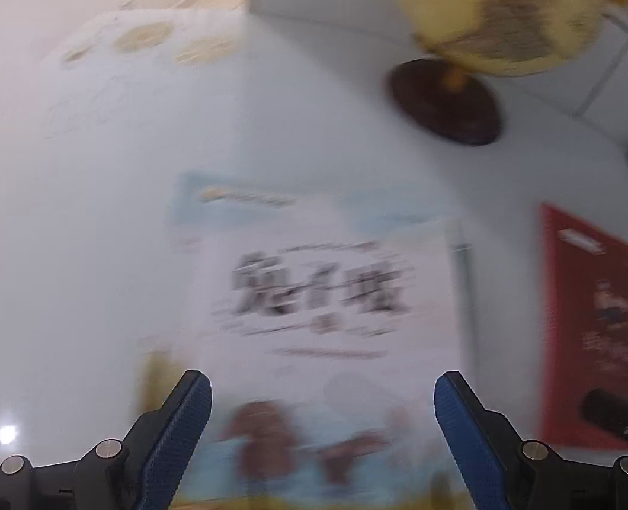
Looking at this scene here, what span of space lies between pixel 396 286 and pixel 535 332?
13.2 cm

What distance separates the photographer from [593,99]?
0.351m

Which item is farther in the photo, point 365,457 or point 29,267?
point 29,267

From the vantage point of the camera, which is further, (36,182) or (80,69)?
(80,69)

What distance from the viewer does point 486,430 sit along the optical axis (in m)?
0.074

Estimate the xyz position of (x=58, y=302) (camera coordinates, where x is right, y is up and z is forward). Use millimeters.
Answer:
(-179, -30, 209)

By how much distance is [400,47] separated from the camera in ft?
1.284

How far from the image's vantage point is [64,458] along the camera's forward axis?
0.161m

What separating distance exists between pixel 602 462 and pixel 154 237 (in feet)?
1.281

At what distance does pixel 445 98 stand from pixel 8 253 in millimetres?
419

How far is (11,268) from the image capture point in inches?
8.45

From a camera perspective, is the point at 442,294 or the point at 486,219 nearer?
the point at 442,294

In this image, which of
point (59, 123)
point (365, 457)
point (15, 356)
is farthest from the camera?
point (59, 123)

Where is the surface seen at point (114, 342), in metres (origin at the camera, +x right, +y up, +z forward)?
(-0.127, -0.054, 0.202)

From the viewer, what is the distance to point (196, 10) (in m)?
0.407

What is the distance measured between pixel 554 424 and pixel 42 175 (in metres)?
0.467

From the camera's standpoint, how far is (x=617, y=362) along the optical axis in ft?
0.730

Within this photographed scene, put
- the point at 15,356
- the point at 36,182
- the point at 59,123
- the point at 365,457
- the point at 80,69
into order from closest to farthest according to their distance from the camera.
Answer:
the point at 365,457 < the point at 15,356 < the point at 36,182 < the point at 59,123 < the point at 80,69

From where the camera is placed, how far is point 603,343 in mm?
230

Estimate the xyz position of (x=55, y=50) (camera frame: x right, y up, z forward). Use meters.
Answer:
(-0.367, 0.300, 0.362)

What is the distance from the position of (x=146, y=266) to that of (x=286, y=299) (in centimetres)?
10.6

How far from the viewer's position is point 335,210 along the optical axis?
0.229 meters

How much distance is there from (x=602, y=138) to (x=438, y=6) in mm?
369
